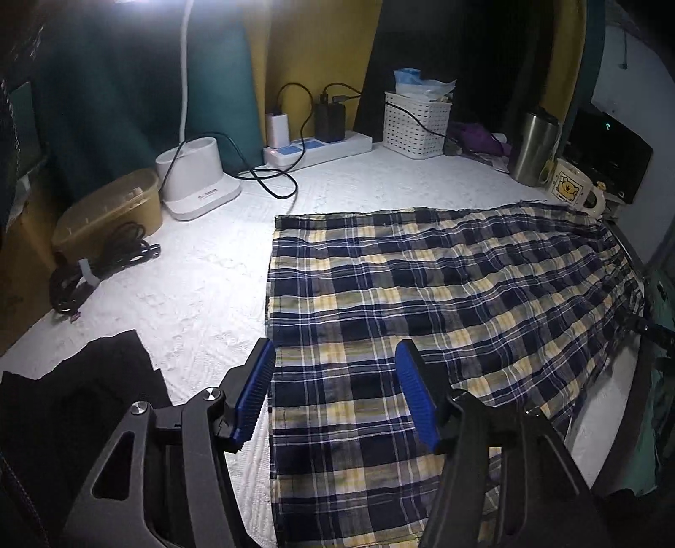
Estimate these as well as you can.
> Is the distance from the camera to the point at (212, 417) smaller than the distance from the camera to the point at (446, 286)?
yes
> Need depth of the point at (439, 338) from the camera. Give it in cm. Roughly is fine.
about 18 cm
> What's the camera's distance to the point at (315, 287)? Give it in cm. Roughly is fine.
about 21 cm
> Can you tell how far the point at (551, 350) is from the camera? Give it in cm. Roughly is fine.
about 16 cm
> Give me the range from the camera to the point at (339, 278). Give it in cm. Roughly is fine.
about 21 cm
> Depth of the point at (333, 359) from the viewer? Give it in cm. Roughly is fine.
about 17 cm
